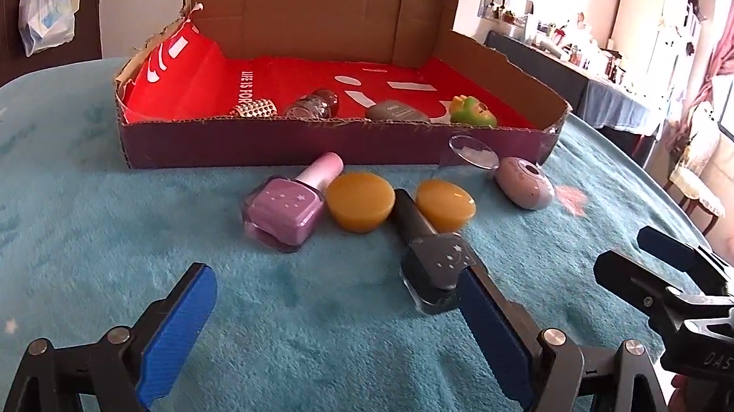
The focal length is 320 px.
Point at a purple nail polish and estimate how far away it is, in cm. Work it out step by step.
Position in the image: (283, 210)
Opposite edges: (264, 182), (322, 209)
Size in pixels = √((322 − 264)² + (209 − 182)²) = 64 px
True size ≈ 3.3 cm
Depth = focal length × true size ÷ size in pixels = 320 × 3.3 ÷ 64 = 16.5 cm
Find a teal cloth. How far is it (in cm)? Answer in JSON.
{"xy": [317, 401], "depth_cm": 9.6}
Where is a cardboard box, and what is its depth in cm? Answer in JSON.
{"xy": [280, 9], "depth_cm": 36.9}
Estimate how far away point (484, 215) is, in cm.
19.9
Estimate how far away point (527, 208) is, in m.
0.204
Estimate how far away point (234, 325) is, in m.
0.117
